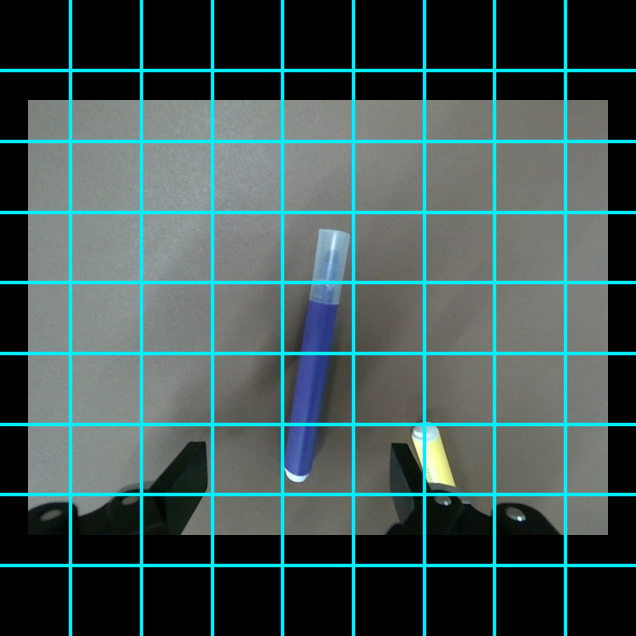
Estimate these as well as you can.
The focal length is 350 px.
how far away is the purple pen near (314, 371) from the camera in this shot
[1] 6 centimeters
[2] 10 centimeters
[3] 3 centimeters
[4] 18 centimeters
[4] 18 centimeters
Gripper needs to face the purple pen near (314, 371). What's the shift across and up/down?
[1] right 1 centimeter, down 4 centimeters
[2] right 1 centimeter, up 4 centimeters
[2] right 1 centimeter, up 4 centimeters
